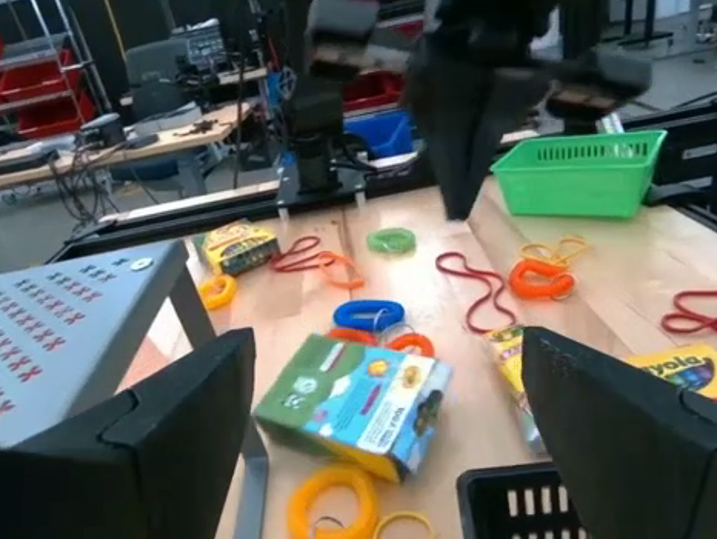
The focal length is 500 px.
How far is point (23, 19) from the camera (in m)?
3.801
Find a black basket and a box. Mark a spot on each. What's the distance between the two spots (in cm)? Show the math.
Black basket: at (516, 502), depth ≈ 21.1 cm
Box: at (351, 401), depth ≈ 29.8 cm
Difference across the image ≈ 7.2 cm
Depth difference = 29.8 − 21.1 = 8.7 cm
Total distance = √(difference across the image² + depth difference²) = √(7.2² + 8.7²) = 11.3 cm
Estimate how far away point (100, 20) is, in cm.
386.7
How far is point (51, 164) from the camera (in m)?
1.831
